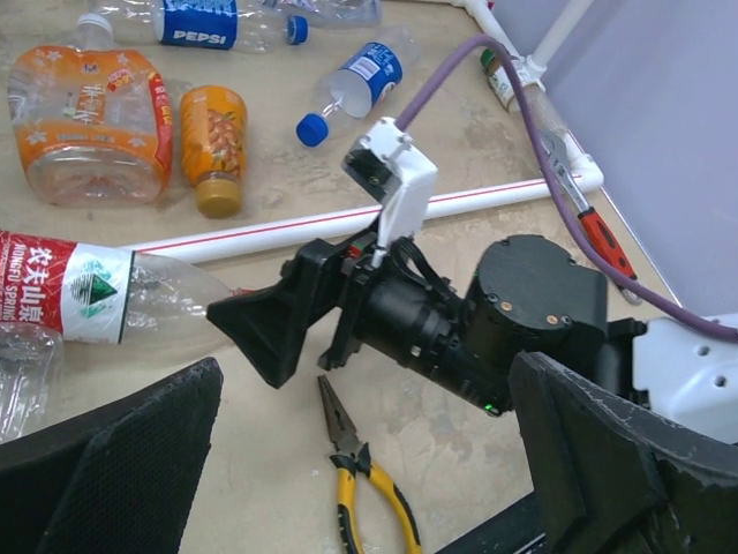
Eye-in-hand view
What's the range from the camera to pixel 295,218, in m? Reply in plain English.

It's about 0.48 m away.

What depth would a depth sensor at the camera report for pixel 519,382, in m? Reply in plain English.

Roughly 0.14 m.

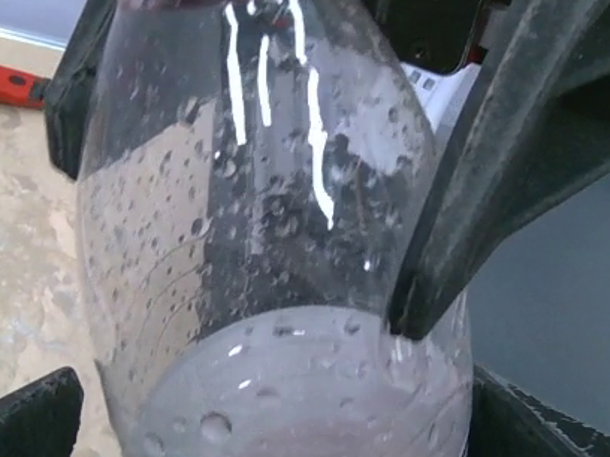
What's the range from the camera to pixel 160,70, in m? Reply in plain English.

It's about 0.08 m away.

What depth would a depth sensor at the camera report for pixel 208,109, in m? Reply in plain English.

Roughly 0.08 m.

